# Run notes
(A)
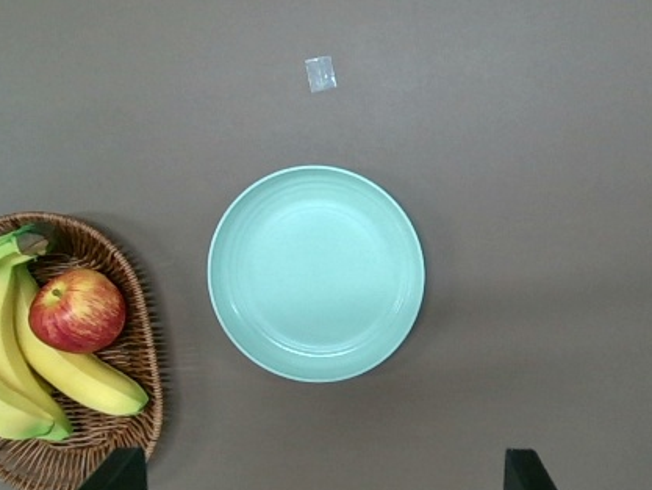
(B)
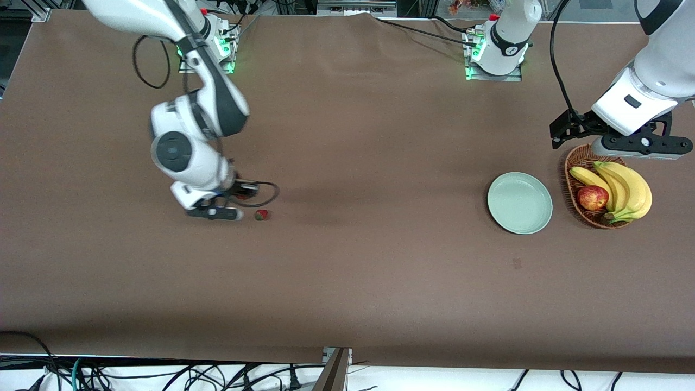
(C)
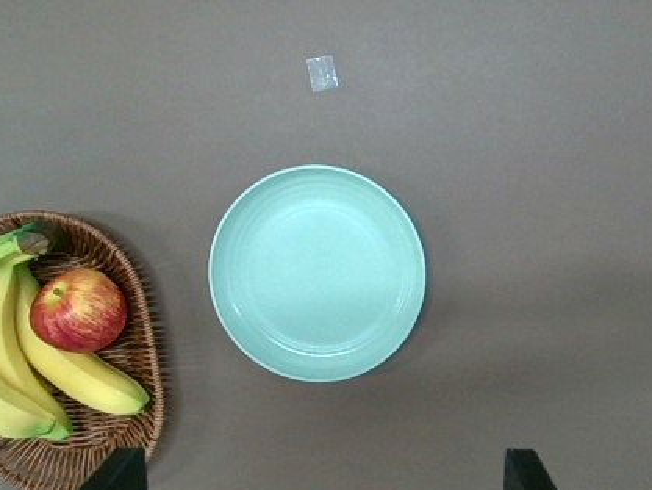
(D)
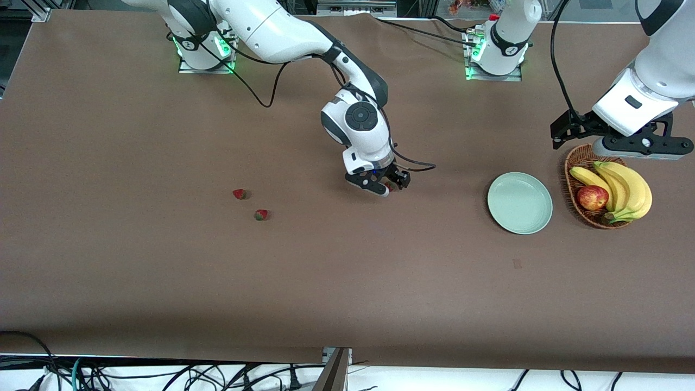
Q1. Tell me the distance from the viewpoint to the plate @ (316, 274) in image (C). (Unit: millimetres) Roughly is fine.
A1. Estimated at 568 mm.

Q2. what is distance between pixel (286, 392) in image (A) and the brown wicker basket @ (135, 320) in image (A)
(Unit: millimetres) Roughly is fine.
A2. Approximately 158 mm.

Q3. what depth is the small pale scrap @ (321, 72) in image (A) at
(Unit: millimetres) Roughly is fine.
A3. Close to 550 mm.

